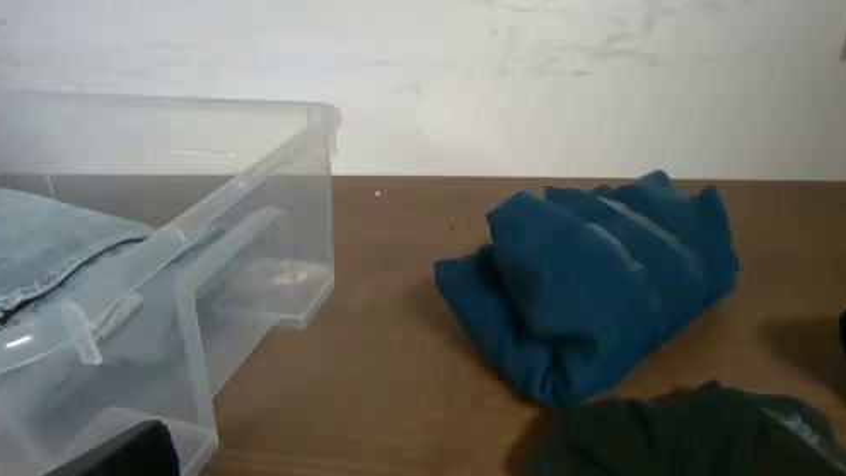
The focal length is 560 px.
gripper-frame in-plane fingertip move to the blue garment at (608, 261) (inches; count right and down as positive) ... [+3.6, +2.4]
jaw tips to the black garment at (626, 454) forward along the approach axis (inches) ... 4.8
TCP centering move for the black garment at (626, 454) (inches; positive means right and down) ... [+3.4, +4.8]
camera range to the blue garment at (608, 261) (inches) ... 12.0
